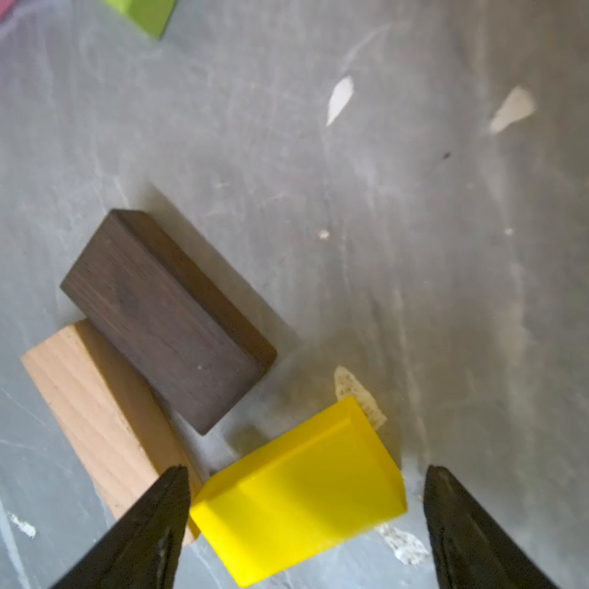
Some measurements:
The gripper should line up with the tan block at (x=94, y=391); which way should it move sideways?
Left

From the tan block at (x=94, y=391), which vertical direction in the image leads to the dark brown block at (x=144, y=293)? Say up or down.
Up

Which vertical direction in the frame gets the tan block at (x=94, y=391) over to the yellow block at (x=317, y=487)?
Down

